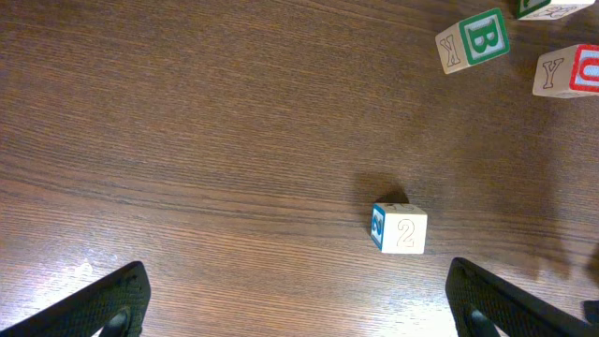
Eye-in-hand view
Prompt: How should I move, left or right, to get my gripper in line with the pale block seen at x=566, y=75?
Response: Right.

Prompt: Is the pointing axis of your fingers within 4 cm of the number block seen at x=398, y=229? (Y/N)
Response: N

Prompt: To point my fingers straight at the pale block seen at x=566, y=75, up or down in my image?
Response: The answer is up.

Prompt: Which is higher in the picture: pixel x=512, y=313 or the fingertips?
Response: In the picture, the fingertips appear higher than pixel x=512, y=313.

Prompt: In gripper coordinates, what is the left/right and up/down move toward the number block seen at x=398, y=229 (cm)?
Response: It's 6.9 cm to the right and 5.9 cm down in the gripper's frame.

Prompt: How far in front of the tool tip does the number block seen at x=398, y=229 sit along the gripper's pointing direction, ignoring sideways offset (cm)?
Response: 10.1 cm along the approach axis.

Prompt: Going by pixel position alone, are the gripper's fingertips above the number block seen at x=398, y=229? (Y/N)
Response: N.

